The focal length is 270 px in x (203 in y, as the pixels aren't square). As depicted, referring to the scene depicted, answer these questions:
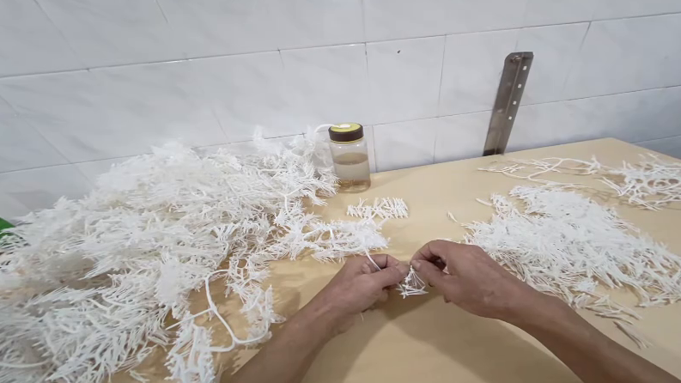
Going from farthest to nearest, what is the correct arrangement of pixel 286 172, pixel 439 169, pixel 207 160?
pixel 439 169
pixel 286 172
pixel 207 160

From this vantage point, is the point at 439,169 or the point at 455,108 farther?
the point at 439,169

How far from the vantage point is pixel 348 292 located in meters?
0.298

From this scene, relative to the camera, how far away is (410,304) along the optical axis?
13.62 inches

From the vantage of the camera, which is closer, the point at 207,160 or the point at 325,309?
the point at 325,309

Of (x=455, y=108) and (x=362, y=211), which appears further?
(x=455, y=108)

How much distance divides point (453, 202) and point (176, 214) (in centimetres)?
46.5

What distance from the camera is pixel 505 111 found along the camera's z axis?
57.6 centimetres

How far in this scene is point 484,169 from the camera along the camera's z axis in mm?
596

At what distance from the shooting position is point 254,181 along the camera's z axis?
19.09 inches

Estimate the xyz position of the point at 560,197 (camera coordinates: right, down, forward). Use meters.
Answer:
(0.383, 0.014, 0.458)

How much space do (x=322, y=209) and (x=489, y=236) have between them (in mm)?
298

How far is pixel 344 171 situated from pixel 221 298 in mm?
342

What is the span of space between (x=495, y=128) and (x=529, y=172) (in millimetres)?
153

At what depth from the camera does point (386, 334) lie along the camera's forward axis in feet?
1.087

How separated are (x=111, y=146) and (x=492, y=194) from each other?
741 millimetres

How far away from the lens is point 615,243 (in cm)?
37.2

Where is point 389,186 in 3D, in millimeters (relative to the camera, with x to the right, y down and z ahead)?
(109, -18, 598)

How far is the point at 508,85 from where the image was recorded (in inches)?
21.13

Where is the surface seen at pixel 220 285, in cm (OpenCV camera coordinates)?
(-17.2, 17.8, 41.6)

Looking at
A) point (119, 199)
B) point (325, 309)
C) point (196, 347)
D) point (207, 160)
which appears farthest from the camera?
point (207, 160)

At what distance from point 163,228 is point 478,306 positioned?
0.402m

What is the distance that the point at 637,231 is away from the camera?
1.314 feet
